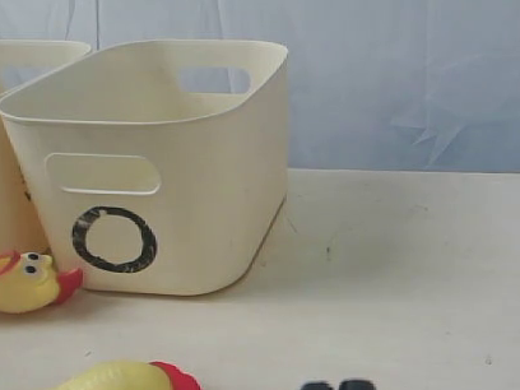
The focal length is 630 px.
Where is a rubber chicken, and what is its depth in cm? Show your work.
Position in the image: (14, 282)
Edge pixels: (7, 254), (7, 311)
Apparent size = 311 − 254 = 57 px
Real size ≈ 4.2 cm
Distance = focal length × real size / apparent size = 630 × 4.2 / 57 = 46.4 cm
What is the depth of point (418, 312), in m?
0.465
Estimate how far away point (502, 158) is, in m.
0.787
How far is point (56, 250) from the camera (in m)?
0.476
